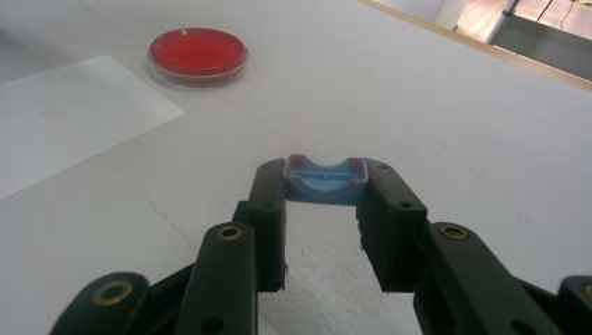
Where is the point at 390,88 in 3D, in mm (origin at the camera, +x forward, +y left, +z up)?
(271, -85, 70)

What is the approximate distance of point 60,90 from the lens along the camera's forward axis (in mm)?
213

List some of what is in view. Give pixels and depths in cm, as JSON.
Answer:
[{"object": "small light-blue cap", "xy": [324, 179], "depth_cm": 8.3}]

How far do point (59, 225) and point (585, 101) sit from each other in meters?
0.445

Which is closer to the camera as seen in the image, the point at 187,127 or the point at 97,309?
the point at 97,309

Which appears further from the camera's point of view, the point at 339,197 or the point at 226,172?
the point at 226,172

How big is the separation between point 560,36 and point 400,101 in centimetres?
155.1

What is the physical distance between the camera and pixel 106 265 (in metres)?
0.134

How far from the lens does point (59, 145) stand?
178 millimetres

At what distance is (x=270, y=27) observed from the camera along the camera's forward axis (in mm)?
331

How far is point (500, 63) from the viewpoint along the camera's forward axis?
34.1cm

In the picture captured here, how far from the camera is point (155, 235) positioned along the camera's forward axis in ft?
0.481

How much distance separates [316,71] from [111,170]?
18.4cm

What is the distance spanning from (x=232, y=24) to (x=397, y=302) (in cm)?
30.4

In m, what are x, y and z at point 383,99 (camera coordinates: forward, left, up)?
(0.258, -0.075, 0.057)

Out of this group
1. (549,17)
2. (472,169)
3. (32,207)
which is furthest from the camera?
(549,17)

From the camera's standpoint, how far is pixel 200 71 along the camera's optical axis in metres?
0.226

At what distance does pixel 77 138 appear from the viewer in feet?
0.600
